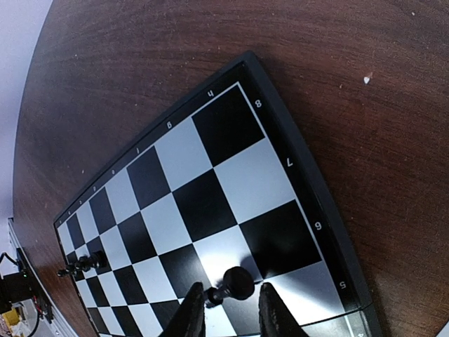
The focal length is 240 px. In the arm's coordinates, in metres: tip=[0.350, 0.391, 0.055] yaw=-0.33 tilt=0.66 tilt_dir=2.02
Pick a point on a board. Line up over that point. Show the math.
Board: at (217, 189)
Where the gripper would land: (247, 280)
Error right in the picture ≈ -0.018 m
Error up in the picture ≈ 0.044 m
Picture right, in the arm's axes = (cos(yaw), sin(yaw)) = (cos(-0.33), sin(-0.33)) = (0.946, -0.324)
Picture up, in the arm's axes = (-sin(yaw), cos(yaw)) = (0.324, 0.946)
Move = error right × picture right + error up × picture up = -0.018 × (0.946, -0.324) + 0.044 × (0.324, 0.946) = (-0.003, 0.047) m
New position = tip + move = (0.350, 0.391) + (-0.003, 0.047) = (0.347, 0.438) m
Length of the move = √((-0.003)² + 0.047²) = 0.047 m
Lined up already (within 0.02 m)? 0.047 ≥ 0.02, so no
